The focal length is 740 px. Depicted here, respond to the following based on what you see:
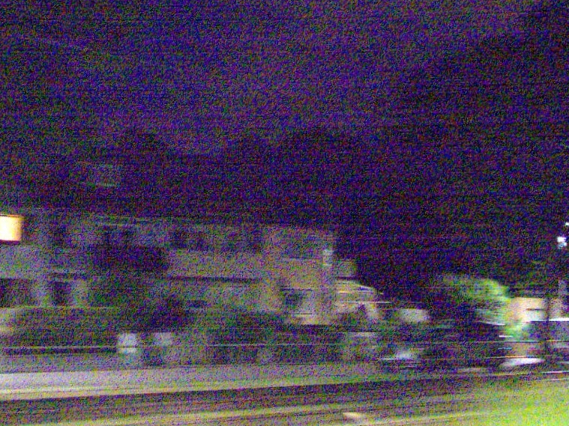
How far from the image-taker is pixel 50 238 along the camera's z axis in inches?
1183

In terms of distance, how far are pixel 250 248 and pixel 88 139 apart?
20.8 m

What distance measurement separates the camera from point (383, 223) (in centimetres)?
5758

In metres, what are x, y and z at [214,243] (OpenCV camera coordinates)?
(-3.34, 1.37, 34.67)

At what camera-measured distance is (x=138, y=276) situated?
1134 inches

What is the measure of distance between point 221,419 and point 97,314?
13202 millimetres

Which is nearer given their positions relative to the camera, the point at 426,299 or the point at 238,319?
the point at 238,319

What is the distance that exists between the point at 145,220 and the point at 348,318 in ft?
33.8

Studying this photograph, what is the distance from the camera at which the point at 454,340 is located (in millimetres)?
21346

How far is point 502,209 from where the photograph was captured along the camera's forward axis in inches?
953

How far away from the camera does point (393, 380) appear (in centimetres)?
1535

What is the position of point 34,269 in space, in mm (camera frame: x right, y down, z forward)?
(-10437, 2170, 29771)

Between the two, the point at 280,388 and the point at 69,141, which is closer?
the point at 280,388

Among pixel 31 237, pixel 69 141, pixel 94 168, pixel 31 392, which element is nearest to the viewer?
pixel 31 392

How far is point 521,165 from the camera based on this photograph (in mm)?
24111

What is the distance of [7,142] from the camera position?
1501 cm

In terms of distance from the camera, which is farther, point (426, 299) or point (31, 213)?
point (426, 299)

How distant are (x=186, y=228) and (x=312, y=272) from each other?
7.16 meters

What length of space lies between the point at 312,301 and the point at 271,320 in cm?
1003

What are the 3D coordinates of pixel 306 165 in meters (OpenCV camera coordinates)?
(1.51, -3.40, 58.11)

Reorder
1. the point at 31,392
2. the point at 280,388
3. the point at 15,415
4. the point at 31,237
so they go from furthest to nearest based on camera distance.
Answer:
the point at 31,237 > the point at 280,388 > the point at 31,392 > the point at 15,415

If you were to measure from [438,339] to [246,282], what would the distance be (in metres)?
15.9

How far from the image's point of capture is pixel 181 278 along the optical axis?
34661 mm
